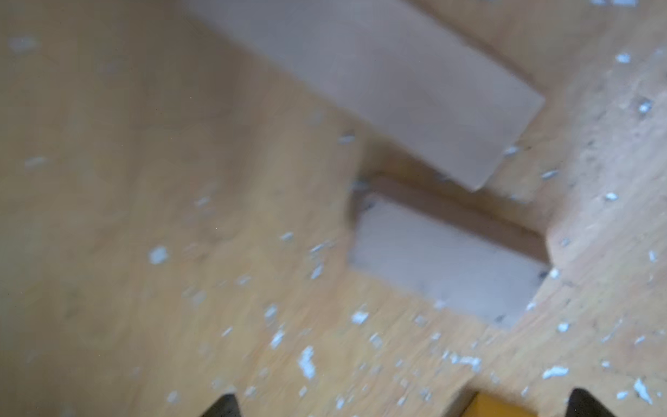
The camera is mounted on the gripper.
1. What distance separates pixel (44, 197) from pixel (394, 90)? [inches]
6.3
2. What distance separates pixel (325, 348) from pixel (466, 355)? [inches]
2.4
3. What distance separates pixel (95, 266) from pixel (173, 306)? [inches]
1.5
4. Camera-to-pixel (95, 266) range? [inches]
7.4
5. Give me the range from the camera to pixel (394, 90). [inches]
3.7
